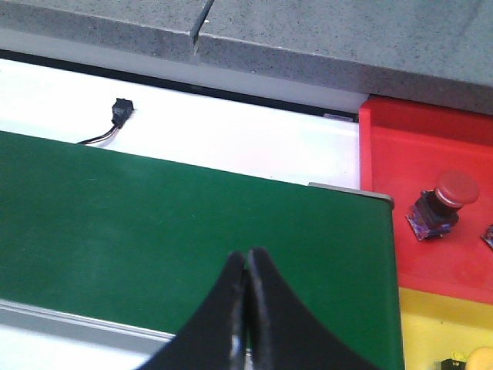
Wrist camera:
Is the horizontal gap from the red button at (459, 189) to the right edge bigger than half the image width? No
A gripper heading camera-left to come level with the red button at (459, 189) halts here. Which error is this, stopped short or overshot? Overshot
